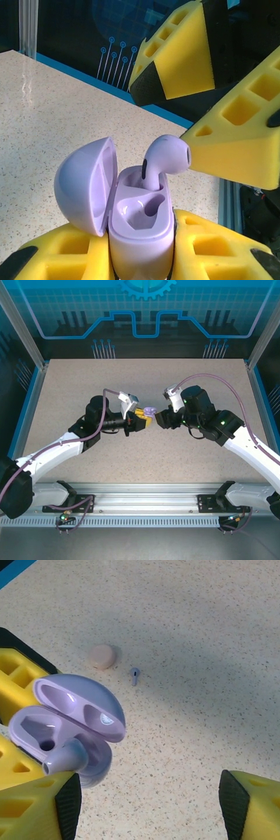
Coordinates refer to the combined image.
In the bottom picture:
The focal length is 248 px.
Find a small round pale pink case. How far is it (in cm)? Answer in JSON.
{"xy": [101, 656], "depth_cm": 43.7}
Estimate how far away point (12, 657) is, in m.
0.12
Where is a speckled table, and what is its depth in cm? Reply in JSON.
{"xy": [227, 663], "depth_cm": 41.6}
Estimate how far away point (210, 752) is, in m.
0.35
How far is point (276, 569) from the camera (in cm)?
49.7
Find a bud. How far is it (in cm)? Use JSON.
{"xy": [64, 758], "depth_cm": 9.1}
